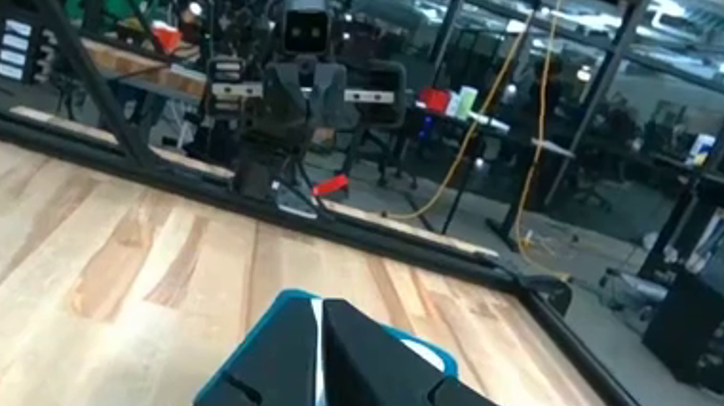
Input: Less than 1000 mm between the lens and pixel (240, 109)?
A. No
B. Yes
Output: B. Yes
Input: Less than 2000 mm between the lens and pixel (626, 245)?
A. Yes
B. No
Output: B. No
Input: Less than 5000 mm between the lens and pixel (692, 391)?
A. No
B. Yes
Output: B. Yes
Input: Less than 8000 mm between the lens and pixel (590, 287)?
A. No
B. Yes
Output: B. Yes
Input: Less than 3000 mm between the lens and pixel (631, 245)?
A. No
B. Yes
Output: A. No
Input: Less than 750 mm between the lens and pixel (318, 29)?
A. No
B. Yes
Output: B. Yes
